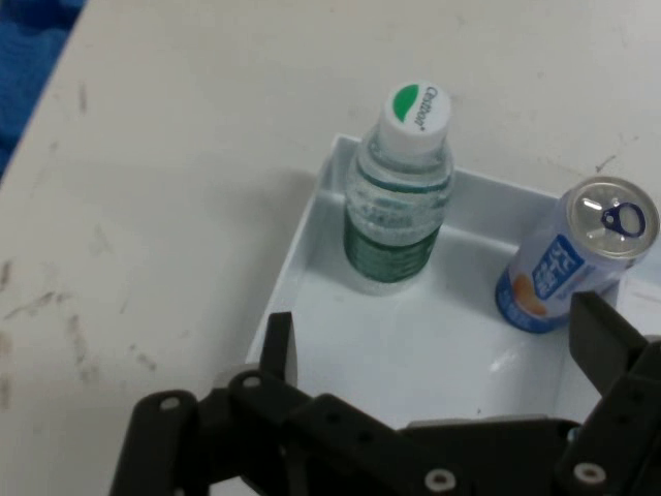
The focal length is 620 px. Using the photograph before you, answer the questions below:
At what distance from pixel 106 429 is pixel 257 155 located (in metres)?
0.231

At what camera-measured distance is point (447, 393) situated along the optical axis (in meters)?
0.423

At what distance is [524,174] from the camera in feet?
1.637

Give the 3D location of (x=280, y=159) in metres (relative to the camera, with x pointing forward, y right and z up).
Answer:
(0.502, -0.041, 0.071)

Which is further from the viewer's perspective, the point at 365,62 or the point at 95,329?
the point at 365,62

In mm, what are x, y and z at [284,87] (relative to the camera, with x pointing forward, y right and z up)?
(532, -40, 136)

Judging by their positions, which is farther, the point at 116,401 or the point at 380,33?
the point at 380,33

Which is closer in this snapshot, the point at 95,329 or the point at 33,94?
the point at 95,329

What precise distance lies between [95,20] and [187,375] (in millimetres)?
336

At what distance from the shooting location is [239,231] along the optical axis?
0.475 meters

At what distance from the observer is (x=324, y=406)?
0.386ft

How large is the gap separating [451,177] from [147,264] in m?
0.246

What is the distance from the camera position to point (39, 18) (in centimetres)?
63.4

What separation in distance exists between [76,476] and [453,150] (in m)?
0.360

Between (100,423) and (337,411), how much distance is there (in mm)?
345

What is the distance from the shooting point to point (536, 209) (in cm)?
41.8

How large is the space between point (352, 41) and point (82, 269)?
0.975 ft

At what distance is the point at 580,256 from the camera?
0.329 m

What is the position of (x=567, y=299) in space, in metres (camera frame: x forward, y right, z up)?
(0.373, 0.140, -0.031)

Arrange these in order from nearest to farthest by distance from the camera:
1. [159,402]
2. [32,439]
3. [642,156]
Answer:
[159,402]
[32,439]
[642,156]

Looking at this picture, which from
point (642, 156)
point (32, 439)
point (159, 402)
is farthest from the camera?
point (642, 156)

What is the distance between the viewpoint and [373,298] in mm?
451

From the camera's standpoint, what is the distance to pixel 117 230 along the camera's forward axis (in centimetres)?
47.2
